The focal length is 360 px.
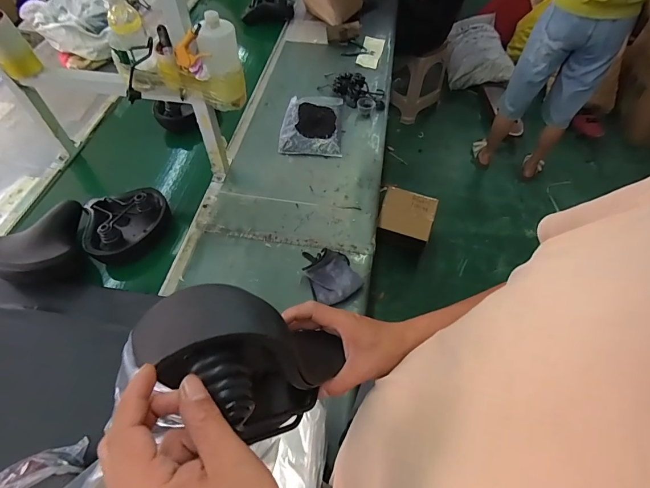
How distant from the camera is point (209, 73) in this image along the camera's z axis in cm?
88.8

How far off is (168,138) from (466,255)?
143.6 centimetres

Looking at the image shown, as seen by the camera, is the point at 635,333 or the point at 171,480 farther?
the point at 171,480

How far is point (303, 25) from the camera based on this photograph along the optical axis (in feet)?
5.681

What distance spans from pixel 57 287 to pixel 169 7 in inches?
27.68

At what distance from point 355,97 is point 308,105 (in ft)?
0.599

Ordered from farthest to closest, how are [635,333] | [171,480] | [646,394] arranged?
[171,480]
[635,333]
[646,394]

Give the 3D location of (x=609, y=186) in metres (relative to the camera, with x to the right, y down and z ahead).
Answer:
(1.542, -0.313, 1.970)

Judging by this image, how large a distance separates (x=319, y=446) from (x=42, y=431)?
596mm

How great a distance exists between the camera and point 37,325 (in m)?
0.866

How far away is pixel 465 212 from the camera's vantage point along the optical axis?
1947mm

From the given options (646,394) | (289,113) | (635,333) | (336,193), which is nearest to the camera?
(646,394)

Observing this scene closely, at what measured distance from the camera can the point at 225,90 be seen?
924 millimetres

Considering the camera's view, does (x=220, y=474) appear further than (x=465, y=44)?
No

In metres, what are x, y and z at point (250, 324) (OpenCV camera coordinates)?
(-0.058, 0.063, 0.283)

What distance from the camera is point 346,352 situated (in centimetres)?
42.2

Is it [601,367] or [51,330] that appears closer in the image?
[601,367]

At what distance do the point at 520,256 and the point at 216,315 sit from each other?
182.9 cm

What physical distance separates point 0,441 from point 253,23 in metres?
1.768

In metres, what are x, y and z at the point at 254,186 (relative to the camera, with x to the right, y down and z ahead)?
(-0.221, -0.181, 1.137)

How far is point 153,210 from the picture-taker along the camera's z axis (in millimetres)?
1011

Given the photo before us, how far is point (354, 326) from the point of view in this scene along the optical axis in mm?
428

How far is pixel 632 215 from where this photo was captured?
0.887 ft
